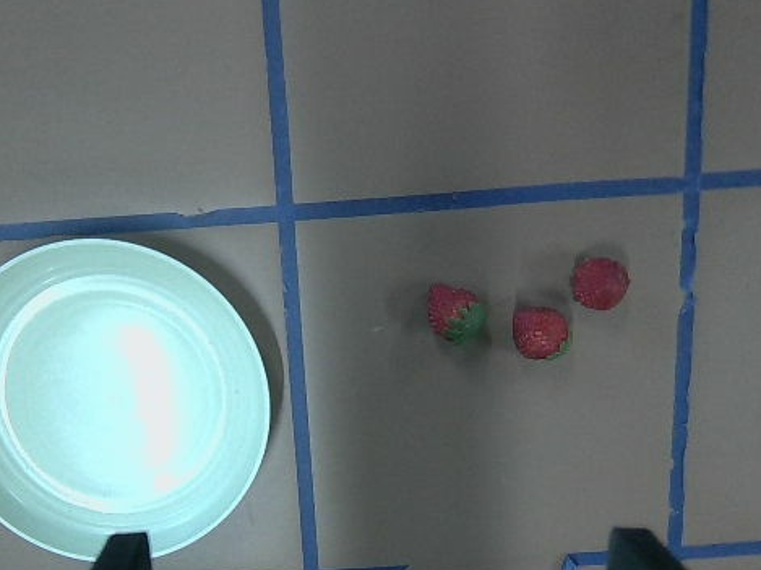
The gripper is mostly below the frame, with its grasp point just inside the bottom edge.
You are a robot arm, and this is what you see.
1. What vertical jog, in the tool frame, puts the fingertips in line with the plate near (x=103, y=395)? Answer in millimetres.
down 43 millimetres
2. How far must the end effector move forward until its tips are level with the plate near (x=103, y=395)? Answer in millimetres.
306 millimetres
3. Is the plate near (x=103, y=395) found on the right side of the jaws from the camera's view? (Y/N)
N
